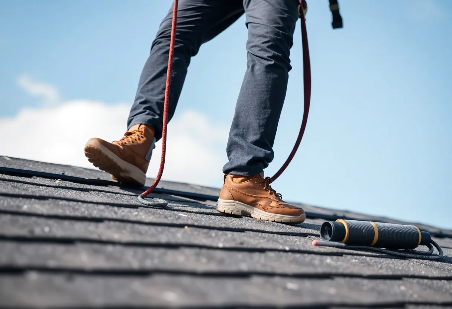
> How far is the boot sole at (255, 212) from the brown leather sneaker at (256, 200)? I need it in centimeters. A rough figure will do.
Approximately 4 centimeters
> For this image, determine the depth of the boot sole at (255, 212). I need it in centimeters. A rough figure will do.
Approximately 206 centimeters
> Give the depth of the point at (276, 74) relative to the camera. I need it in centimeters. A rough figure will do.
Approximately 204 centimeters
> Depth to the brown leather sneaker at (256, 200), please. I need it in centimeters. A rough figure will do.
Approximately 205 centimeters
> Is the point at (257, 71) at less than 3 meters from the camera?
Yes
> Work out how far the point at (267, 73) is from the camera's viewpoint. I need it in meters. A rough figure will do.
Approximately 2.03 meters
